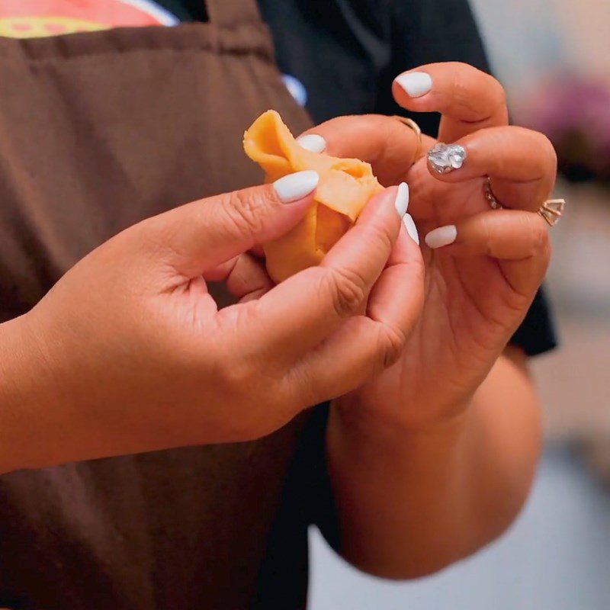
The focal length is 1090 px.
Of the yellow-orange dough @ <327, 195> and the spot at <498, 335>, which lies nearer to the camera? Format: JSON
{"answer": "yellow-orange dough @ <327, 195>"}

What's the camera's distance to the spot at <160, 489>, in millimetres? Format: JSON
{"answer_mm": 421}

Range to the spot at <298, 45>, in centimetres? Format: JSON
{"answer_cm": 45.8}

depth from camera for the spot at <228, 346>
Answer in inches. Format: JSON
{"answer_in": 12.5}

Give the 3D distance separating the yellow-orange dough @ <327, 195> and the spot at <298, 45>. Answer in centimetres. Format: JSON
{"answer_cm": 13.6}

